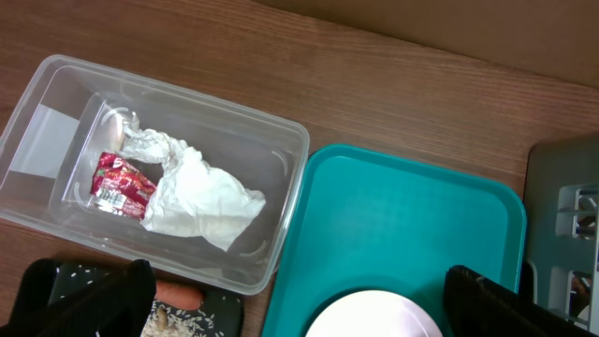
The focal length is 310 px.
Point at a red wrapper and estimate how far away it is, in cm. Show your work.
Position in the image: (124, 190)
Edge pixels: (114, 213), (130, 164)
Span in pixels = sqrt((130 - 114)^2 + (213 - 164)^2) = 52 px
Actual span: about 6.7 cm
Distance from the camera = focal length * actual span / span in pixels = 310 * 6.7 / 52 = 39.9 cm
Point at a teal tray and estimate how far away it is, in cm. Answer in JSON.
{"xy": [400, 218], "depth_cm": 41.3}
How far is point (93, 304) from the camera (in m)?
0.068
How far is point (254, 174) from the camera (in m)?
0.419
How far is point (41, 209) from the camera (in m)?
0.389
